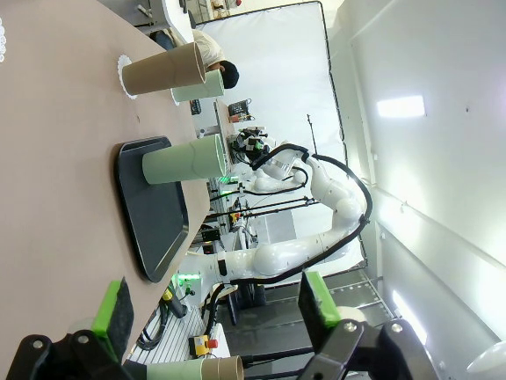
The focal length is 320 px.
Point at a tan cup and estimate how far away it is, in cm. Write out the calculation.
Position in the image: (173, 68)
Edge pixels: (158, 54), (167, 88)
Apparent span = sqrt((167 - 158)^2 + (88 - 54)^2) = 35 px
Real span ≈ 6.9 cm
Distance = focal length * real span / apparent span = 320 * 6.9 / 35 = 63.1 cm
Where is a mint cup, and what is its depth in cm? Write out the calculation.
Position in the image: (198, 159)
Edge pixels: (181, 144), (185, 179)
Apparent span = sqrt((185 - 181)^2 + (179 - 144)^2) = 35 px
Real span ≈ 6.9 cm
Distance = focal length * real span / apparent span = 320 * 6.9 / 35 = 63.1 cm
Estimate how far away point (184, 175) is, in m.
0.619
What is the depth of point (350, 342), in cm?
8.0
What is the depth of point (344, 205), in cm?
106.2
